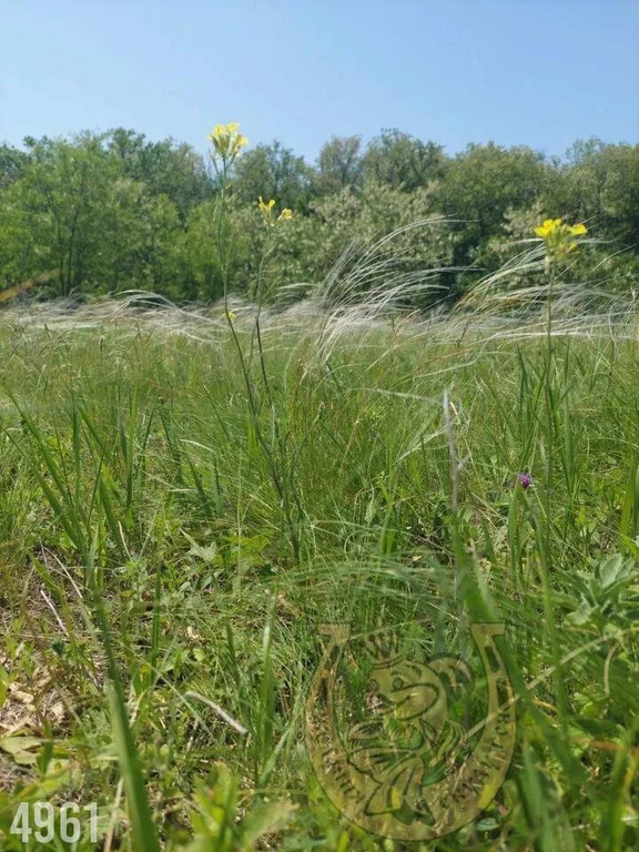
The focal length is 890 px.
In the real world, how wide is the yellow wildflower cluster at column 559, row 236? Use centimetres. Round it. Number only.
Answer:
3
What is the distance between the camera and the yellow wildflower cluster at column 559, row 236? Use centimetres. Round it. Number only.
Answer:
62
